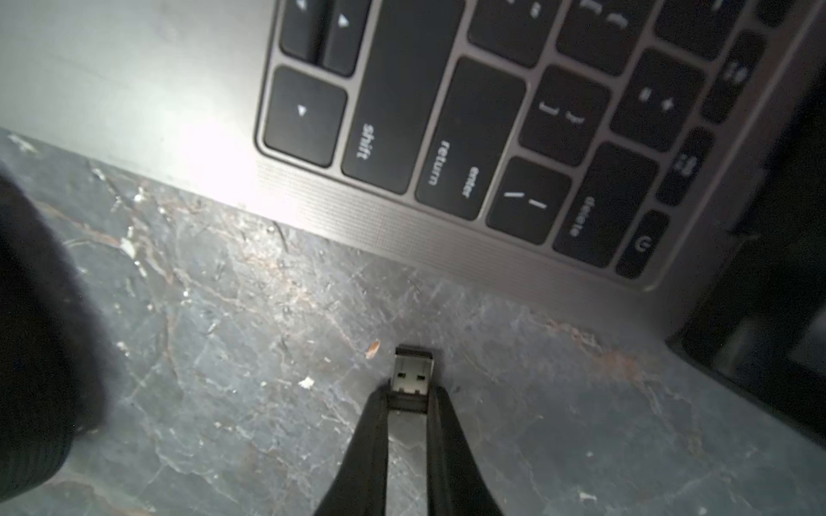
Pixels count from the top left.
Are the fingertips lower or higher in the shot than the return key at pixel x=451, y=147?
Lower.
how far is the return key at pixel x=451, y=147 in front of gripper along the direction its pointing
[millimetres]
10 mm.
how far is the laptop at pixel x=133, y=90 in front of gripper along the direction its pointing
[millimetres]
16 mm.
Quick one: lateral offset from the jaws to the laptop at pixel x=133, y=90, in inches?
2.7 in to the left.
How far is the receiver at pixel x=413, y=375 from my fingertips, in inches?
0.5 in.
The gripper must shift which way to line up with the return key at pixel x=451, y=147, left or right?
Right.
